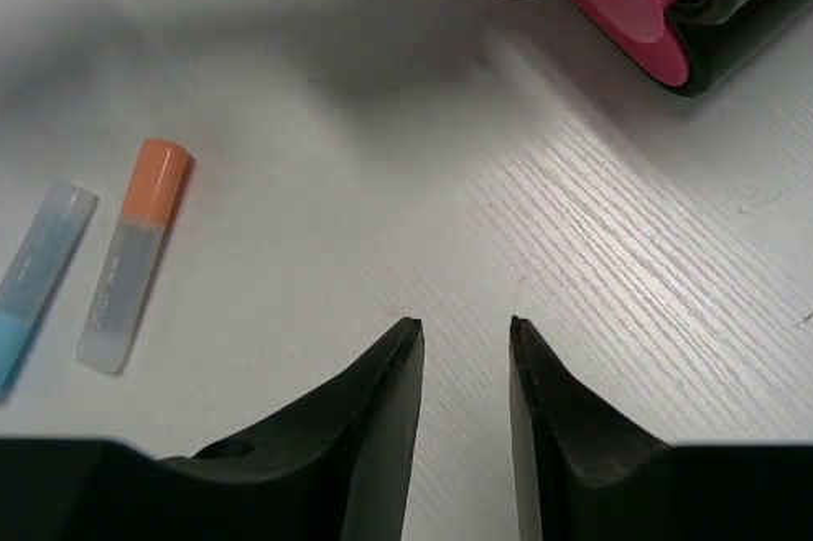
longest side of the orange marker at [157, 180] = 4.6 inches
the blue marker at [4, 331] distance from viewpoint = 12.6 inches
distance the blue marker at [4, 331] to the orange marker at [157, 180] = 4.3 inches
viewer distance to the orange marker at [157, 180] = 12.6 inches
